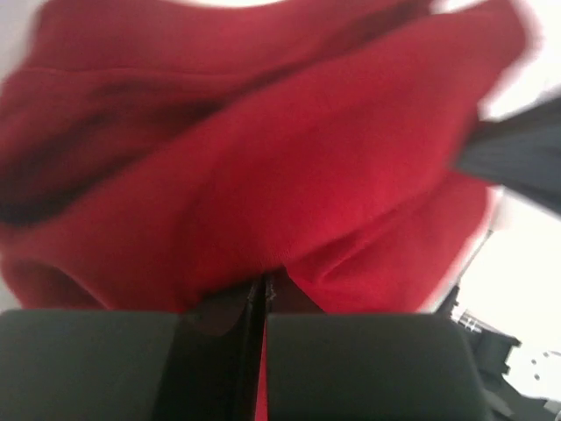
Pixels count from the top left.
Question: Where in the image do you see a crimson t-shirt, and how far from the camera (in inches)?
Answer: (289,175), 4.7 inches

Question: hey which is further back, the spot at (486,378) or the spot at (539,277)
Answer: spot at (539,277)

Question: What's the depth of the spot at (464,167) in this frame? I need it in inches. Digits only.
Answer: 6.1

